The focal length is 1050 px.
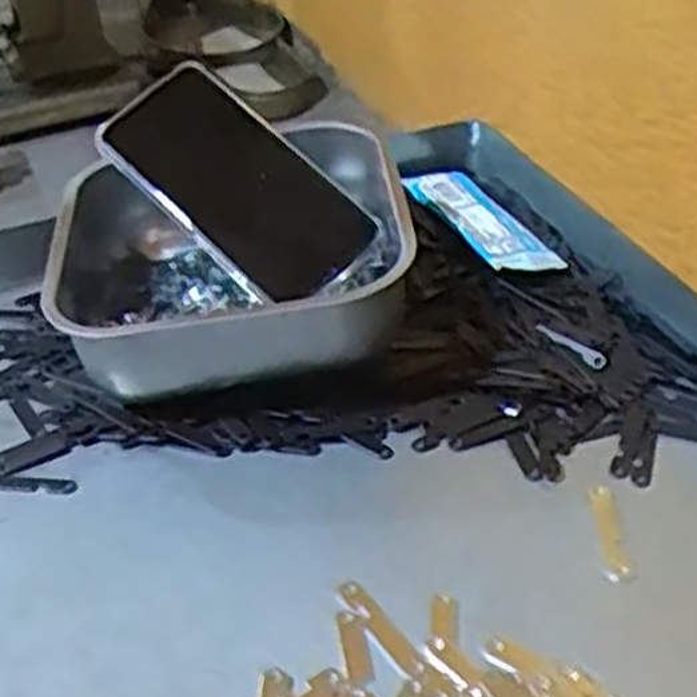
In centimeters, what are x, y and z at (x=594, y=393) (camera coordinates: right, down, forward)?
(11.9, 2.2, 51.2)

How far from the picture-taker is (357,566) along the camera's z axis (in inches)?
17.15

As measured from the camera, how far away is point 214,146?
57.5 centimetres

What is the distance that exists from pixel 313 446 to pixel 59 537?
0.123 m

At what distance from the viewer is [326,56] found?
2543mm

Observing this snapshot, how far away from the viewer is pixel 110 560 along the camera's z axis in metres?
0.440

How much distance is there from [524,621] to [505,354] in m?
0.158

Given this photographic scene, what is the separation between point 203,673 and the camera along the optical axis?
39.8 centimetres

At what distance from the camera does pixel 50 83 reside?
256.6cm

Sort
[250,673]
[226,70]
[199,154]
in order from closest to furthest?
[250,673] → [199,154] → [226,70]

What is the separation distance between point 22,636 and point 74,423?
0.129 meters

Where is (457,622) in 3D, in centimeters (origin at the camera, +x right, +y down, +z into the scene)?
(4.3, 10.7, 40.8)

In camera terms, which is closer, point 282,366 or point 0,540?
point 0,540

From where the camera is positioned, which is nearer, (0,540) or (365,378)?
(0,540)

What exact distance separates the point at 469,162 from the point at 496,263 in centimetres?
13.8

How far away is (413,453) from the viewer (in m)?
0.494

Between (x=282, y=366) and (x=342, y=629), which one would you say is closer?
(x=342, y=629)

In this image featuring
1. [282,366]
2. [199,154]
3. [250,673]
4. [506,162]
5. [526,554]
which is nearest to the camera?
[250,673]

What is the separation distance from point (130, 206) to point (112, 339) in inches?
6.18

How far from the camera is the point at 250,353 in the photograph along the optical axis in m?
0.489

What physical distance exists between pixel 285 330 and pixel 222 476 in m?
0.074

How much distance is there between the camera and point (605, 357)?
53.0 centimetres

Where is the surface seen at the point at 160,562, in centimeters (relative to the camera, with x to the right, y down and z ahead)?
(-8.0, 9.1, 44.1)
